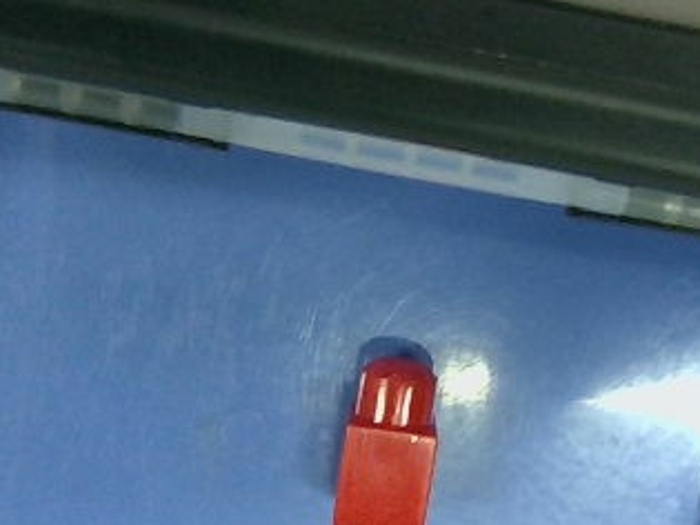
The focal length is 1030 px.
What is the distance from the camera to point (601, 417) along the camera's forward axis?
367 mm

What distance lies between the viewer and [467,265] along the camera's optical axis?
0.363 m

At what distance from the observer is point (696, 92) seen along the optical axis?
191 mm

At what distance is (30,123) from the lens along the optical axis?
0.365 metres

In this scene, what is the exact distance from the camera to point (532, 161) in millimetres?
189

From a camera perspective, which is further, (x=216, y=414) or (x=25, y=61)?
(x=216, y=414)

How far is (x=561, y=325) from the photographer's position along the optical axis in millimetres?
364

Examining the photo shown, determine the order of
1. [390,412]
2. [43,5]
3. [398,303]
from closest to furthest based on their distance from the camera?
[43,5] → [390,412] → [398,303]

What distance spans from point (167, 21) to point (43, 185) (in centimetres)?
19.3

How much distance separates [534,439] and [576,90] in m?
0.208

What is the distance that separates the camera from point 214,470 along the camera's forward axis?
1.234ft

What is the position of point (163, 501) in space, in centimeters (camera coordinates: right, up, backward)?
(-6.6, -8.6, -37.8)

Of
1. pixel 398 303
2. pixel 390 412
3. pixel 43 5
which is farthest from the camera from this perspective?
pixel 398 303

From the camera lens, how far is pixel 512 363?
0.367 m

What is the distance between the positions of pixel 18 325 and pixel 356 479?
130mm

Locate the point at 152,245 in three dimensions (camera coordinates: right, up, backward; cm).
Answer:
(-6.7, 0.6, -36.8)

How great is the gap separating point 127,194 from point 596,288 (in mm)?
167

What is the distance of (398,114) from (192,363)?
0.205 meters

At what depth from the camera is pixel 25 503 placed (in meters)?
0.380

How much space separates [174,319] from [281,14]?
19.7 cm

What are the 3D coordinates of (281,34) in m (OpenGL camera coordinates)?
(-0.012, 0.041, -0.188)

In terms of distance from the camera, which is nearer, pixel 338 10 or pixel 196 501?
pixel 338 10

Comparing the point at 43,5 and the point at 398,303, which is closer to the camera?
the point at 43,5
